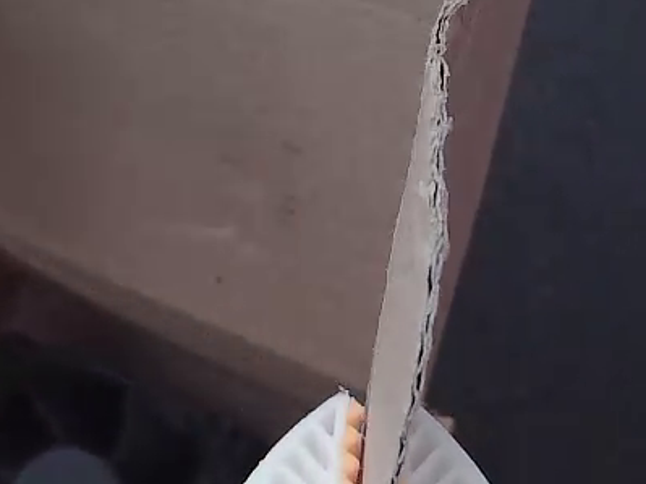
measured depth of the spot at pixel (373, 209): 195 millimetres.
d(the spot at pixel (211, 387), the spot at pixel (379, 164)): 107 millimetres.
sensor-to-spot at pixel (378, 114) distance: 194 millimetres.
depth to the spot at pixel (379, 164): 194 millimetres.
